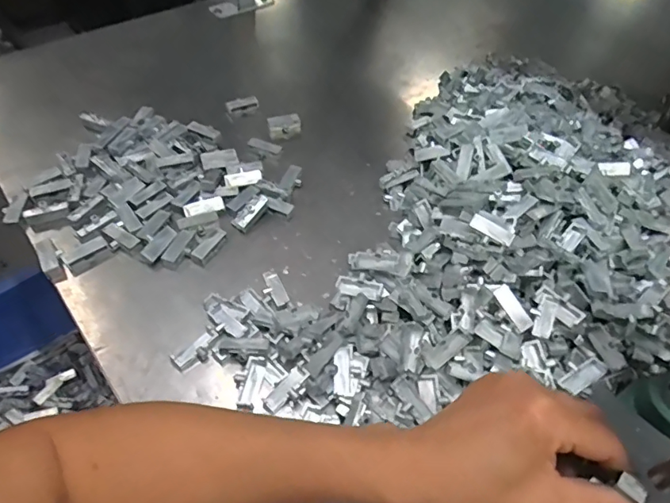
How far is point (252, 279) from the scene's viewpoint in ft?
1.334

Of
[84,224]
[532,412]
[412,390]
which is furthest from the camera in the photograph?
[84,224]

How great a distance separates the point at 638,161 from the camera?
0.499m

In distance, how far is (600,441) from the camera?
8.80 inches

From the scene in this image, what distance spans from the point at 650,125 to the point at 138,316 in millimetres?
601

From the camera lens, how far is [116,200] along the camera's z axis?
0.451m

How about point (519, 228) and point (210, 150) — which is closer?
point (519, 228)

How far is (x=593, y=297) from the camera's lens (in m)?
0.373

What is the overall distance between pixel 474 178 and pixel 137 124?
0.366 metres

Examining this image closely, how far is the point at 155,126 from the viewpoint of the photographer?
0.534 metres

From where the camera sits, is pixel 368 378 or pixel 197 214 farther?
pixel 197 214

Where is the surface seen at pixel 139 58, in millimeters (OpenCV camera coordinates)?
(-258, -255, 631)

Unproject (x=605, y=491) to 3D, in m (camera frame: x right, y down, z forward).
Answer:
(0.127, 0.112, 0.224)

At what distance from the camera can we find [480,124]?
1.657 feet

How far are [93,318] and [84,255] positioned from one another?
0.061 metres

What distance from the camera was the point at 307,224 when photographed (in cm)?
46.3

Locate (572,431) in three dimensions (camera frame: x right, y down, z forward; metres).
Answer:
(0.110, 0.083, 0.220)

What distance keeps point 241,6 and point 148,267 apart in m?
0.506

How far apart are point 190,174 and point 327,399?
0.873ft

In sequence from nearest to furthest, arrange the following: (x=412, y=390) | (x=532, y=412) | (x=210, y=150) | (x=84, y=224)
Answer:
1. (x=532, y=412)
2. (x=412, y=390)
3. (x=84, y=224)
4. (x=210, y=150)

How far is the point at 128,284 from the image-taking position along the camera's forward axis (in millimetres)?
407

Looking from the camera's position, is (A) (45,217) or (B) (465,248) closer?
(B) (465,248)

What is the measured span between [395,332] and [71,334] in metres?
0.550
